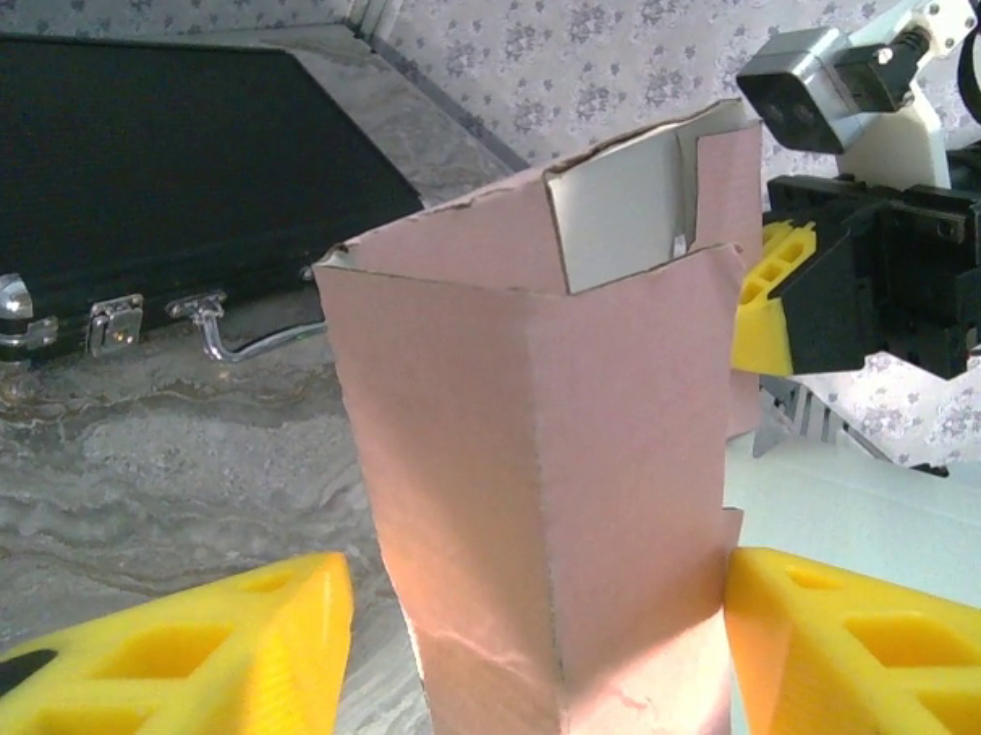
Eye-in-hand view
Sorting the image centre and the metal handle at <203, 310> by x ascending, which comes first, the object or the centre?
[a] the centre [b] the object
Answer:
[b] the object
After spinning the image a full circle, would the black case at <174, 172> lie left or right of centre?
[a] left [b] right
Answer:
[a] left
